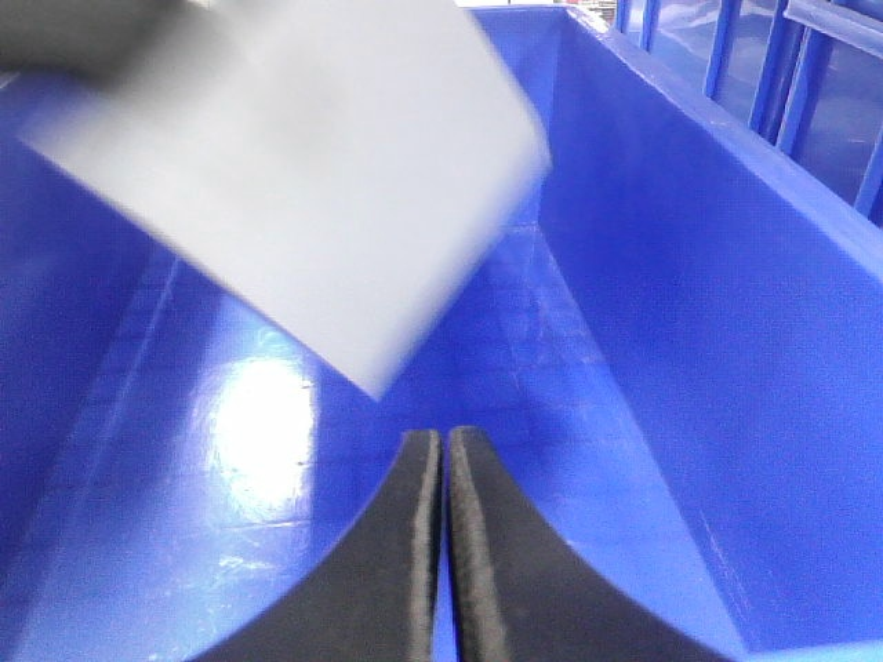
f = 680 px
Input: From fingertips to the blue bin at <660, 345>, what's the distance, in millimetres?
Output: 247 millimetres
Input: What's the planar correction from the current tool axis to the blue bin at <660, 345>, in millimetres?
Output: 111 millimetres to the right, 68 millimetres down
